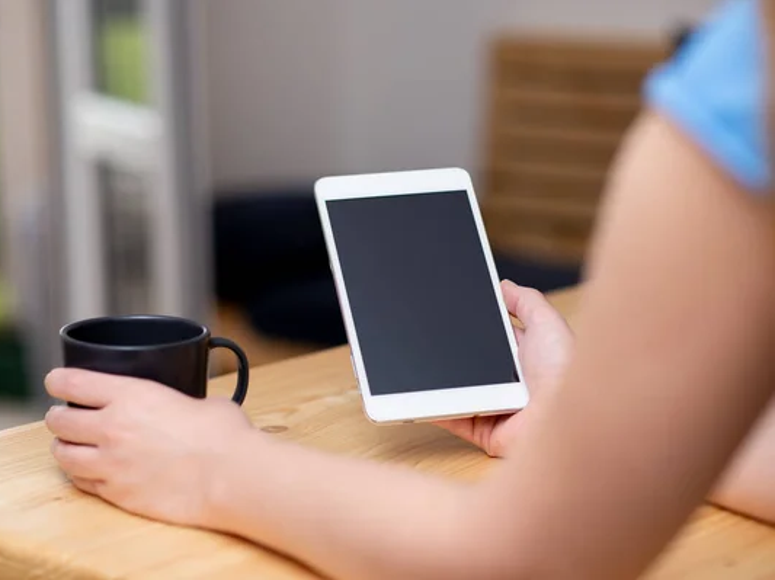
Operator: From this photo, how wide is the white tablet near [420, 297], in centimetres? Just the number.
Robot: 11
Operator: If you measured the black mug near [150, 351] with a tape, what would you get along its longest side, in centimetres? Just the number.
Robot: 13
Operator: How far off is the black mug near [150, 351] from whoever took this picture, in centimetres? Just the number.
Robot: 150
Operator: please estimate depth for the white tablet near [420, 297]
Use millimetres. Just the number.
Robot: 1629
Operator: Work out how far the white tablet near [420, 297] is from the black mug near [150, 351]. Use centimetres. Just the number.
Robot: 23
